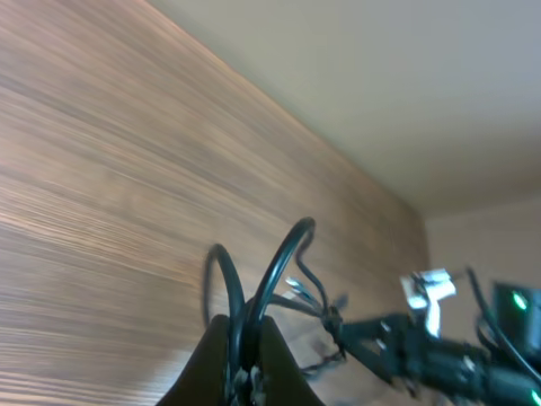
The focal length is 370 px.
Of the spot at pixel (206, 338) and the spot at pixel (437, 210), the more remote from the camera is the spot at pixel (437, 210).
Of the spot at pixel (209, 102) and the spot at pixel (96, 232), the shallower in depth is the spot at pixel (96, 232).
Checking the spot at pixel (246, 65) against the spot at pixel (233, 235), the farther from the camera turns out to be the spot at pixel (246, 65).
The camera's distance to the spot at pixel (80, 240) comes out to 37.2 cm.
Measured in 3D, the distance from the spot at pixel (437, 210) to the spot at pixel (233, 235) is 74.1 cm.
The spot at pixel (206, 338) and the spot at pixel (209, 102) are 53.3 cm apart.
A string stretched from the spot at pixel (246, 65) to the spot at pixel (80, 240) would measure 41.9 cm.
